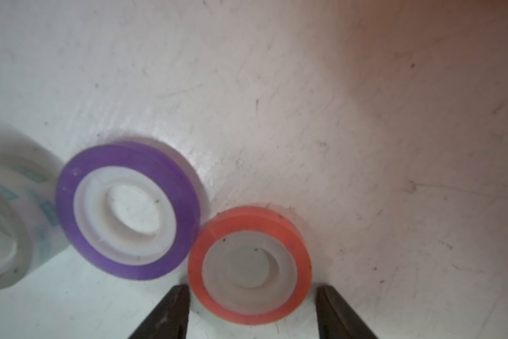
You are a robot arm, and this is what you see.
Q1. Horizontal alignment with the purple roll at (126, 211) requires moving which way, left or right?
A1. Left.

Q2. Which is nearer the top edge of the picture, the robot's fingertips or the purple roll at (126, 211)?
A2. The purple roll at (126, 211).

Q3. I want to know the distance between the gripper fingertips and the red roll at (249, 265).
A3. About 1.6 centimeters.

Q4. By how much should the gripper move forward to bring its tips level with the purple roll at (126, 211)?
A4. About 1.0 centimeters.

